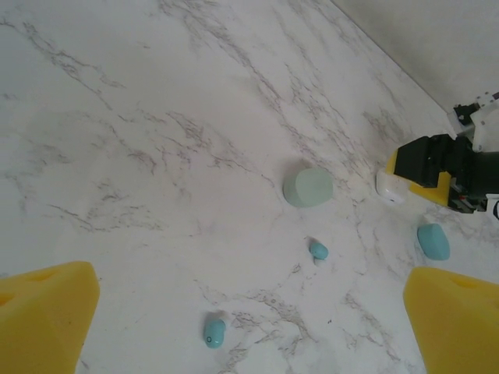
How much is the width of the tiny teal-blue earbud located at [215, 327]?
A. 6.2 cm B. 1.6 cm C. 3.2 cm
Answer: B.
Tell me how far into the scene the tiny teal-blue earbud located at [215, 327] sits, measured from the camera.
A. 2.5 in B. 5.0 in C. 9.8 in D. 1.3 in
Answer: C.
